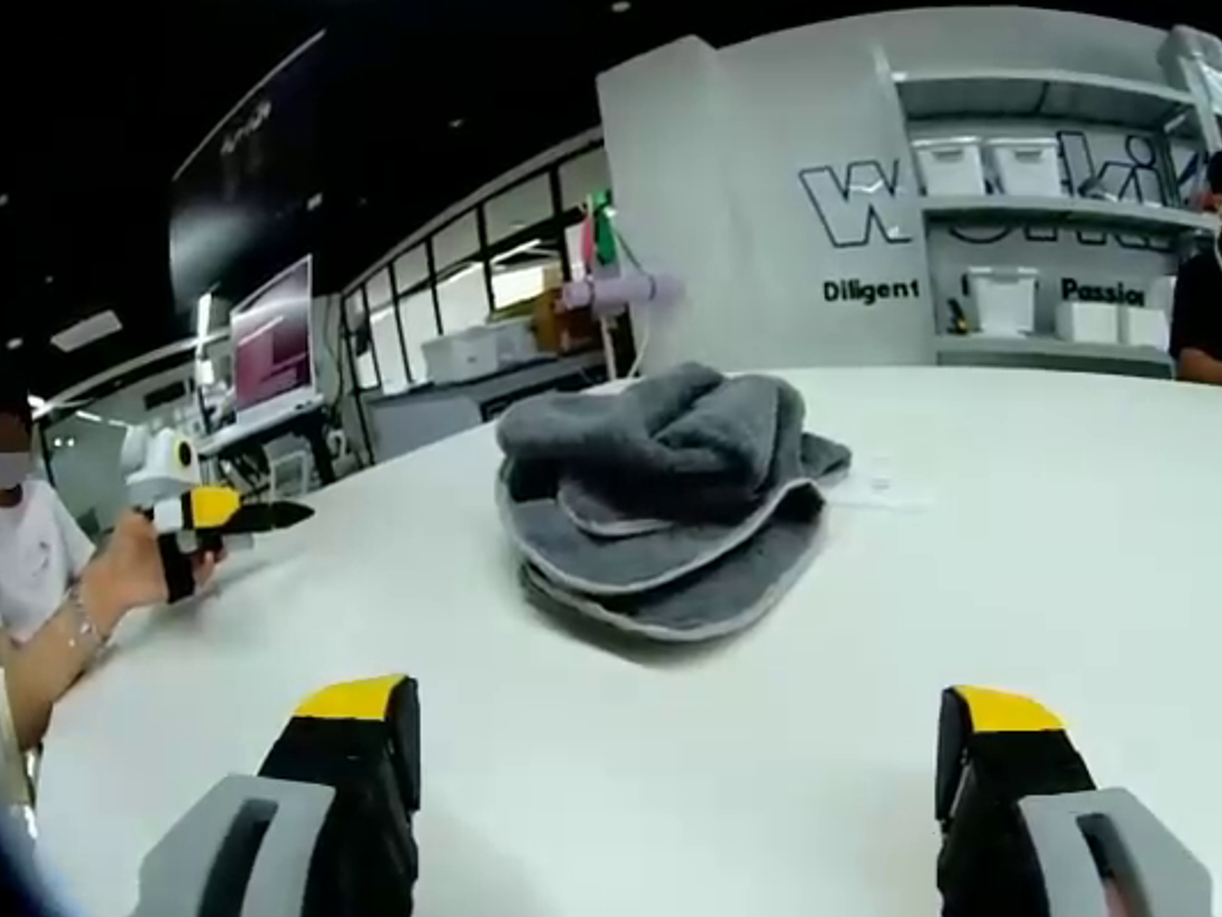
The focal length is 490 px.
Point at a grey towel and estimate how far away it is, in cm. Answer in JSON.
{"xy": [658, 504], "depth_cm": 28.0}
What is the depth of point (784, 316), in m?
2.495
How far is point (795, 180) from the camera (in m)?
2.188
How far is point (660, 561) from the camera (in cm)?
24.0
